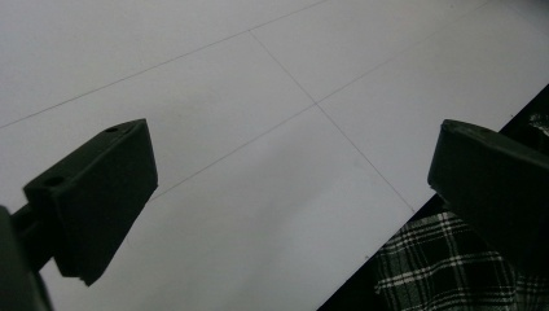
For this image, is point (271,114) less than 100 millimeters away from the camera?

no

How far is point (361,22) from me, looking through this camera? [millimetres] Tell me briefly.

The range from the camera to point (361,22) is 279 millimeters.

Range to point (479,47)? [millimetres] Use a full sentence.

The estimated depth of point (479,47) from the camera is 294 millimeters.

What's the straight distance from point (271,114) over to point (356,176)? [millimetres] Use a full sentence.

The real-world distance between point (271,114) and point (356,176) is approximately 77 millimeters.

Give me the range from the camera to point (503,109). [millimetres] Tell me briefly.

The camera depth at point (503,109) is 257 millimeters.

